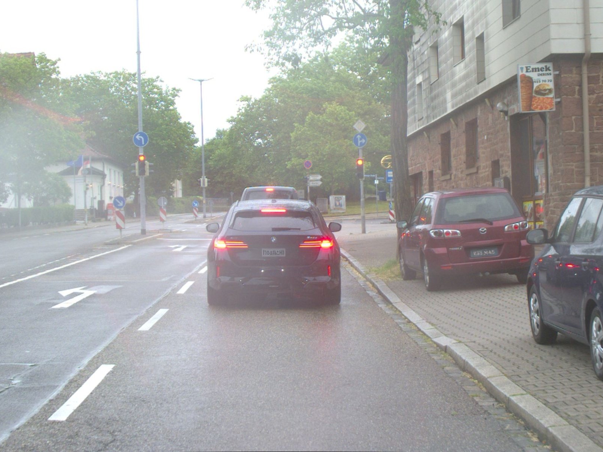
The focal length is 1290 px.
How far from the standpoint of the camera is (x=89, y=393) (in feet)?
33.1

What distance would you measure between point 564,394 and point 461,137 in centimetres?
2824

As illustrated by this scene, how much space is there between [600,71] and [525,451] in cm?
1666

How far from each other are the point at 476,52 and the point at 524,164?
4.58 meters

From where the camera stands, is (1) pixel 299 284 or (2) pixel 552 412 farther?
(1) pixel 299 284

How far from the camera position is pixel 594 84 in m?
23.4

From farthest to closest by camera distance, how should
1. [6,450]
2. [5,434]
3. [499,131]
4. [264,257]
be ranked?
[499,131] > [264,257] > [5,434] > [6,450]

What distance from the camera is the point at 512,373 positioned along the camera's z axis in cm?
1059

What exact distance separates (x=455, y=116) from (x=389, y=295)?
15422mm

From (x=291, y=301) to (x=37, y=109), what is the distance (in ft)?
204

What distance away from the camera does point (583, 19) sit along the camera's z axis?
23188 mm

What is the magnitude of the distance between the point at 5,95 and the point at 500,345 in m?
67.3

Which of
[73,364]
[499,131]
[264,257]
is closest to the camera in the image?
[73,364]

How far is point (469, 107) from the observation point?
108ft

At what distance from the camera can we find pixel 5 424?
8.54 metres

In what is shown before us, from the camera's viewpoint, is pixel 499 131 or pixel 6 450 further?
pixel 499 131

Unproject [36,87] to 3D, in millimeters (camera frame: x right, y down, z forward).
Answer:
(-15607, -8076, 75799)

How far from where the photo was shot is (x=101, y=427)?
8592mm

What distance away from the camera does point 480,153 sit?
33334mm

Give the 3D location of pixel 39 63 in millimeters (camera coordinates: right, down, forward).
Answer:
(-15584, -9621, 76465)

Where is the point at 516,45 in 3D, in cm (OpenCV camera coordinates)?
(449, -375, 2700)

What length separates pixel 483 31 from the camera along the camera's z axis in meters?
30.8

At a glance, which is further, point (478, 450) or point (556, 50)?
point (556, 50)
